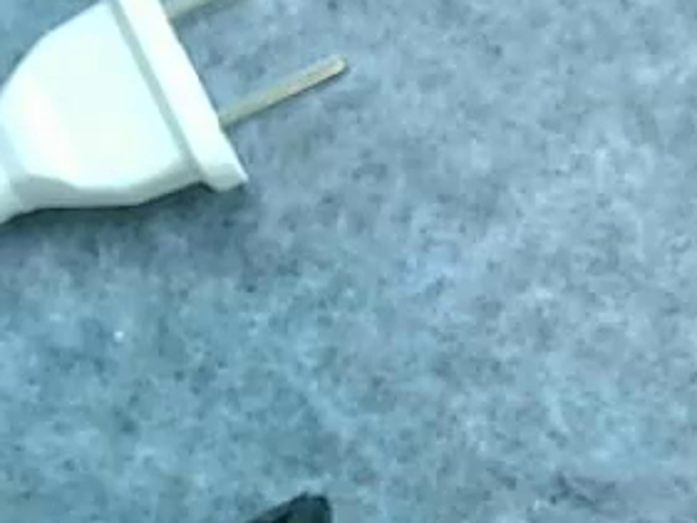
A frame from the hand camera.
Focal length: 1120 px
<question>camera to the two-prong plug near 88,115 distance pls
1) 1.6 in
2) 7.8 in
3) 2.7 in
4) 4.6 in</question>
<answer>4) 4.6 in</answer>
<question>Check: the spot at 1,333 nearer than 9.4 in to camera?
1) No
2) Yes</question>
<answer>2) Yes</answer>
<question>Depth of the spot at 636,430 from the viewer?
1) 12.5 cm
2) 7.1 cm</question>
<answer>1) 12.5 cm</answer>
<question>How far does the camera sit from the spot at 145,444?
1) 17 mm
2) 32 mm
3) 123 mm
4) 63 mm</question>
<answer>3) 123 mm</answer>
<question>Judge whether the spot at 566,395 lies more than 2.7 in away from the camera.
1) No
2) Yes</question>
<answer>2) Yes</answer>
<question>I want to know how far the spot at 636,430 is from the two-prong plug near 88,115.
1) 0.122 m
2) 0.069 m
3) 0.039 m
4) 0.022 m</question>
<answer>2) 0.069 m</answer>
